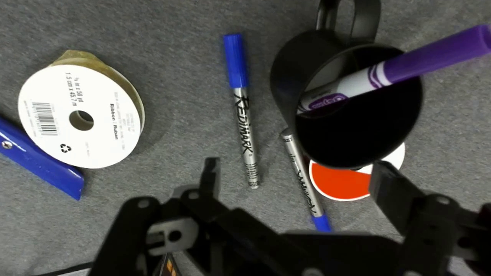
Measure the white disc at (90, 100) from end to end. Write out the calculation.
Physical span ≈ 10.4 cm
Endpoints: (47, 153), (116, 70)
Apparent span = sqrt((116 - 47)^2 + (153 - 70)^2) = 108 px
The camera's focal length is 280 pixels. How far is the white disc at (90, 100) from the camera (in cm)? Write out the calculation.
Depth = focal length * physical span / apparent span = 280 * 10.4 / 108 = 27.0 cm
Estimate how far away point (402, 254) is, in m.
0.077
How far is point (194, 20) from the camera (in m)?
0.247
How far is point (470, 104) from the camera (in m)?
0.303
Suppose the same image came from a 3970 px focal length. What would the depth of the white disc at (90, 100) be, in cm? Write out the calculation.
Depth = focal length * physical span / apparent span = 3970 * 10.4 / 108 = 382.3 cm
